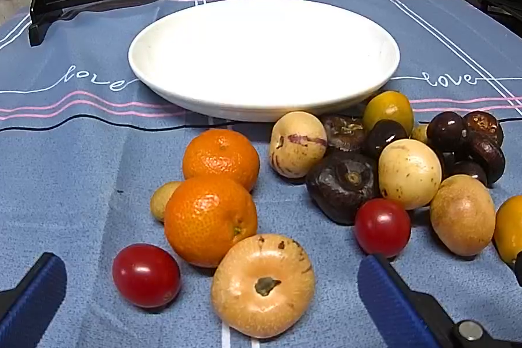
If a gripper meant to grasp the leftmost of the red tomato at <146, 275> or the tan dimpled fruit at <263, 286> in the image slipped onto the other one, which did it end up grasping? the tan dimpled fruit
With pixel x growing to the right, is the x of the red tomato at <146, 275> minus the x of the tan dimpled fruit at <263, 286> positive or negative? negative
Scanning the photo from top to bottom, which of the orange at <210, 220> or the red tomato at <146, 275> would you reach first? the orange
